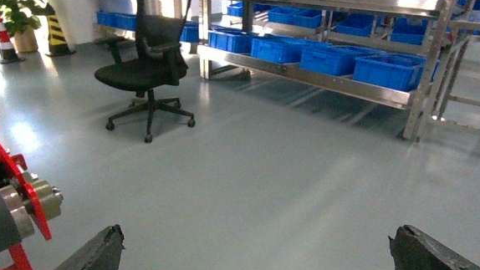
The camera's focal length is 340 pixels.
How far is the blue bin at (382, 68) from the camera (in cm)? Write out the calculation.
Actual size ≈ 41.9 cm
Edges: (356, 63), (421, 76)
Size in the image = √((421 − 356)² + (76 − 63)²) = 66 px
Distance = focal length × actual size ÷ size in the image = 340 × 41.9 ÷ 66 = 215.8 cm
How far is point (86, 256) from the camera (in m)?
0.083
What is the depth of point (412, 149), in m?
2.203
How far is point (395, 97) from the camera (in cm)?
211.4
